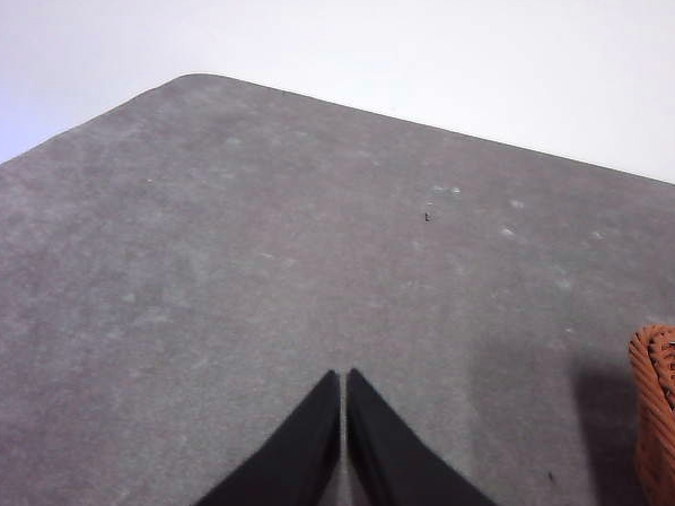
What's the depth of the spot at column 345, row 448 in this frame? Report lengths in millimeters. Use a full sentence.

The spot at column 345, row 448 appears at a camera distance of 110 millimeters.

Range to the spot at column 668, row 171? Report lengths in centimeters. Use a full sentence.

In this image, the depth of the spot at column 668, row 171 is roughly 70.1 centimeters.

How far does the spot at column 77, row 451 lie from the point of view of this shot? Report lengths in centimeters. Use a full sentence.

The spot at column 77, row 451 lies at roughly 22.8 centimeters from the camera.

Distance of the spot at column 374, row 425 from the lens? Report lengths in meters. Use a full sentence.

The spot at column 374, row 425 sits 0.096 meters from the camera.

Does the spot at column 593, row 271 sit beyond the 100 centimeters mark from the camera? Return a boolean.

False

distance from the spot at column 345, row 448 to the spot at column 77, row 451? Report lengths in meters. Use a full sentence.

distance from the spot at column 345, row 448 to the spot at column 77, row 451 is roughly 0.171 meters

